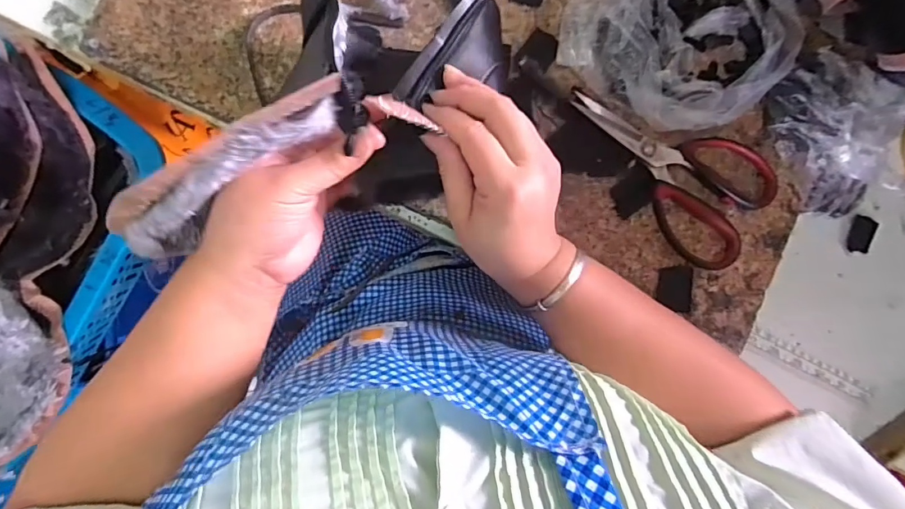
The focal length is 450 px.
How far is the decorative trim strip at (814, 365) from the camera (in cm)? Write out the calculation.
Endpoints: (750, 335), (872, 392)
Real span ≈ 12.6 cm
Span in pixels = sqrt((872 - 750)^2 + (392 - 335)^2) = 135 px
Distance from the camera = focal length * real span / span in pixels = 450 * 12.6 / 135 = 42.0 cm
